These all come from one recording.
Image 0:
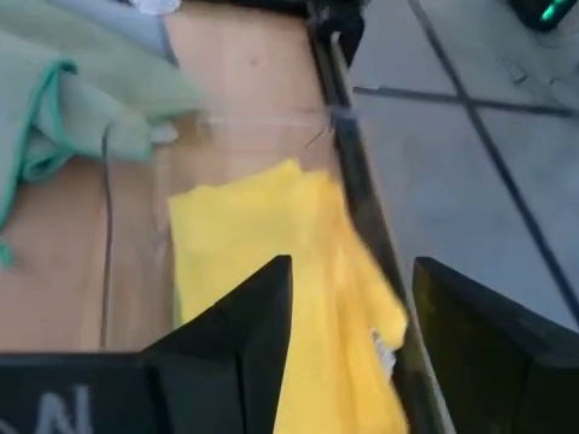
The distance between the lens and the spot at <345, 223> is 265 mm.
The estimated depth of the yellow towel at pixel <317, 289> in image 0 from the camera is 226 mm.
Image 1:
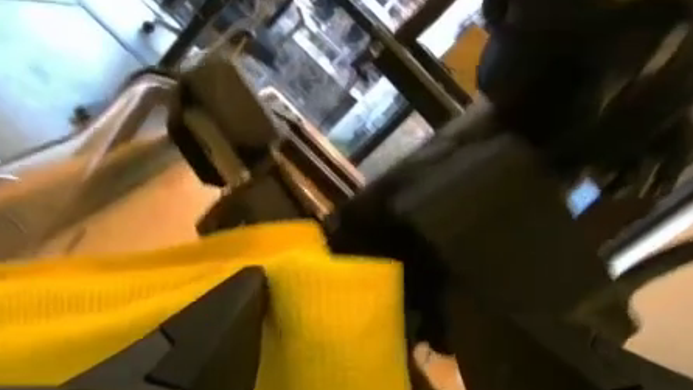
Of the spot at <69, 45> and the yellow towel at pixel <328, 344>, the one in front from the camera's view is the yellow towel at pixel <328, 344>.
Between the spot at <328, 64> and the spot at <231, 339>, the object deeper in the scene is the spot at <328, 64>.
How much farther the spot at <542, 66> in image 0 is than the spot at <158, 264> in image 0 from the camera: 2152 mm.
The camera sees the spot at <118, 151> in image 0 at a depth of 282 mm.
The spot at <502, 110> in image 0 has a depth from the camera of 2040 mm.
